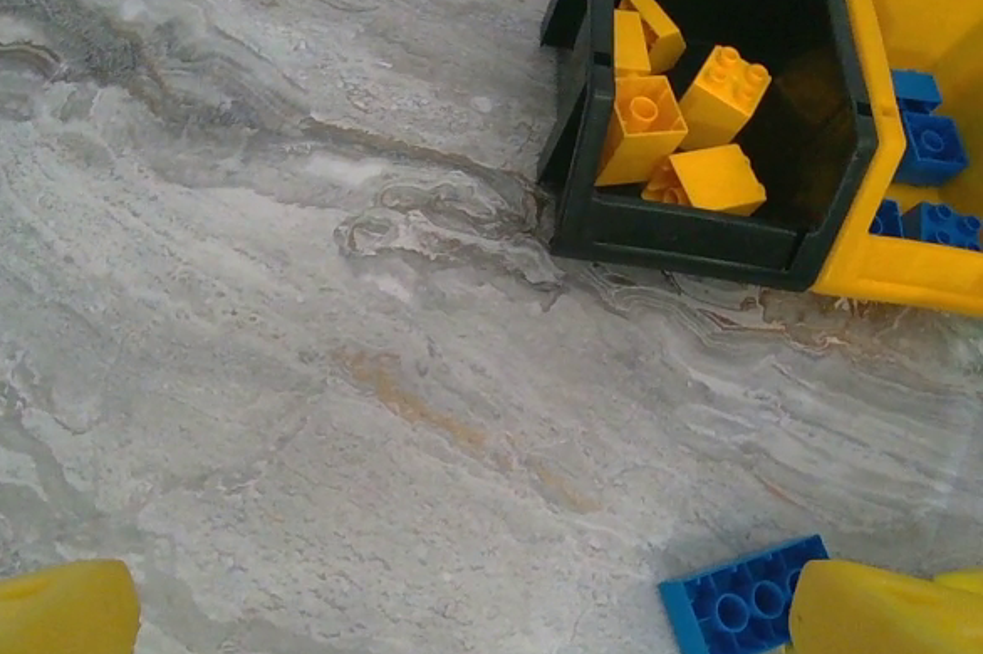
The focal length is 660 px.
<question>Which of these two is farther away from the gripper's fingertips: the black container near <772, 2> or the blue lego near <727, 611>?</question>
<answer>The black container</answer>
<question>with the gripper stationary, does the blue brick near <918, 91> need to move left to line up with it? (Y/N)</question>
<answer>Y</answer>
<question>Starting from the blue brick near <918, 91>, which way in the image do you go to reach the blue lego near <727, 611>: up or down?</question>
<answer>Down</answer>
